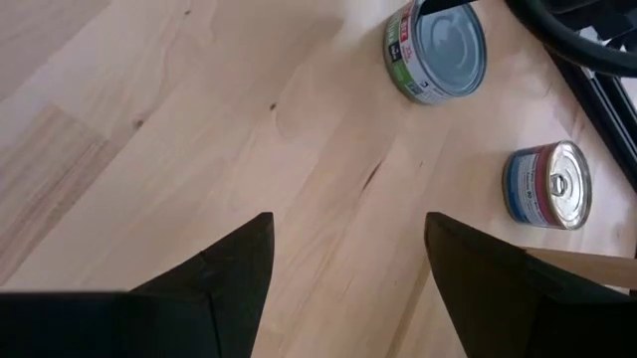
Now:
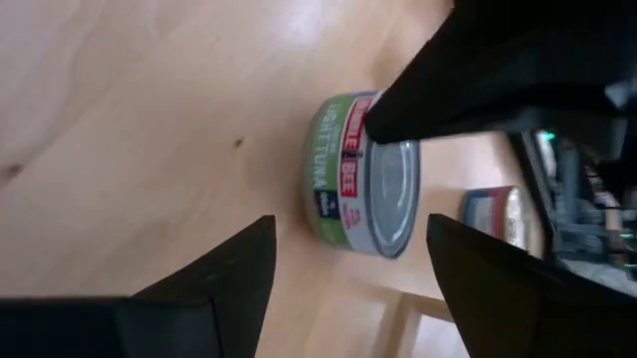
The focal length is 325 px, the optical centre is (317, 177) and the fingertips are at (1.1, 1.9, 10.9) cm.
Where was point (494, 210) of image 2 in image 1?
[537, 166]
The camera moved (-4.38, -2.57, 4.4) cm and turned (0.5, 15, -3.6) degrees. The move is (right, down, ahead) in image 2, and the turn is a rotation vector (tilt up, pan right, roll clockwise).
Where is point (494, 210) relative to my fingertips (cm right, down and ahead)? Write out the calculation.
Same point in image 1: (537, 166)
Lens distortion: small
Corrected for the turn = (537, 166) rotated by (-0.5, -15, 3.6) degrees = (430, 180)
Disparity in x = 430 - 494 = -64 px
Pixels from centre = 430 - 317 = 113 px
Depth = (focal length * move right - pixels from centre * move ahead) / disparity = (325 * (-4.38) - 113 * 4.4) / (-64) = (-1423.5 - 497.2) / (-64) = -1920.7 / (-64) = 30.0 cm
Right of the camera = (x - centre x) * depth / focal length = (494 - 317) * 30.0 / 325 = 16.3 cm
Down from the camera = (y - centre y) * depth / focal length = (210 - 177) * 30.0 / 325 = 3.0 cm
Offset = (right, down, depth) - fingertips = (16.3, 3.0, 30.0) - (1.1, 1.9, 10.9) = (15.2, 1.1, 19.1) cm
Between the fingers? no
